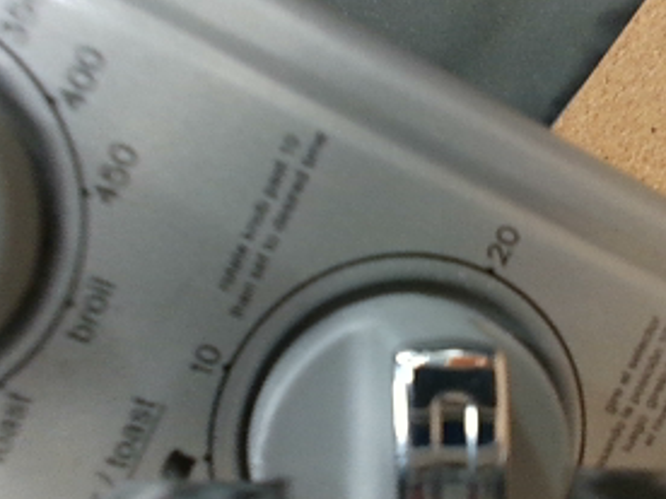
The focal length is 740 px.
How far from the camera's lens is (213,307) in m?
0.08

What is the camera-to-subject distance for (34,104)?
7.5 centimetres

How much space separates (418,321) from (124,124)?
0.119 ft

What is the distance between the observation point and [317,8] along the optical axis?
0.08 m

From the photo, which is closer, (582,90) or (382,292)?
(382,292)

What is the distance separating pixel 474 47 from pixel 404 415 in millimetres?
304

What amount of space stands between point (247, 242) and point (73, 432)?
28 mm

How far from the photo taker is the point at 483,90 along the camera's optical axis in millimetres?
352

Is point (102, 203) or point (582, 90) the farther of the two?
point (582, 90)

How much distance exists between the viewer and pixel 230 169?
0.08m

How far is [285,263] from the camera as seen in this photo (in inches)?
3.13

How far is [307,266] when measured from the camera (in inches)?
3.14

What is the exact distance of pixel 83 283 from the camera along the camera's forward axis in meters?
0.08

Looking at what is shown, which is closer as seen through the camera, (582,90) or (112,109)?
(112,109)

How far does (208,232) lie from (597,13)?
316 millimetres

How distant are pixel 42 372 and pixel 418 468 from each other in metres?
0.04

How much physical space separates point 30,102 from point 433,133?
0.134 feet

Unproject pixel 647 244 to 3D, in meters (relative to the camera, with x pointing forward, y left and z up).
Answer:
(0.084, -0.036, 0.001)

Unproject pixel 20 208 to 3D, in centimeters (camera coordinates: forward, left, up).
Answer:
(7.4, 3.1, 0.4)

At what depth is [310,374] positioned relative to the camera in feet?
0.26

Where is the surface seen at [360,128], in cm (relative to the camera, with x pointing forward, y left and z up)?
(7.8, -0.3, 1.3)
